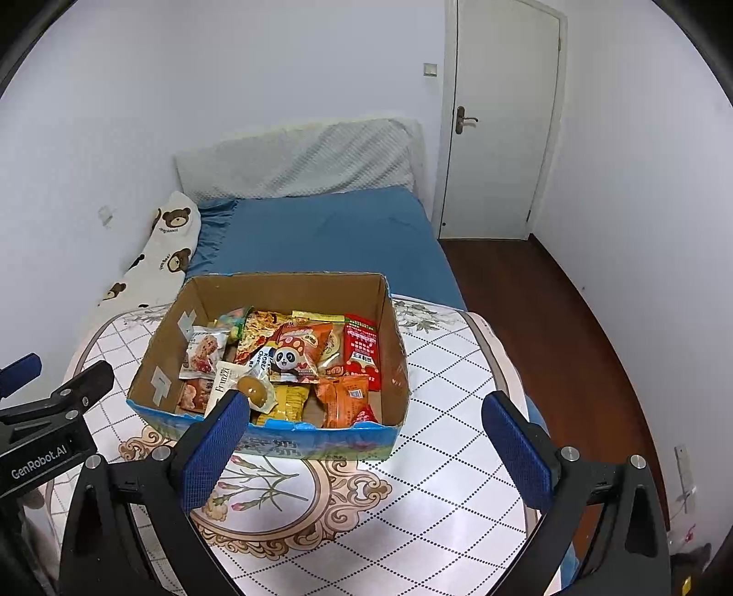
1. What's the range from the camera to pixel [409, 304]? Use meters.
0.59
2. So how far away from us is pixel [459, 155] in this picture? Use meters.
1.59
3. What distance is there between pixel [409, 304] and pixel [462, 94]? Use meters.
1.57
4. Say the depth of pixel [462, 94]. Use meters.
1.28
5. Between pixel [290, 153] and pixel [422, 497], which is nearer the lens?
pixel [422, 497]
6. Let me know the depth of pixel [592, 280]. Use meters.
1.43
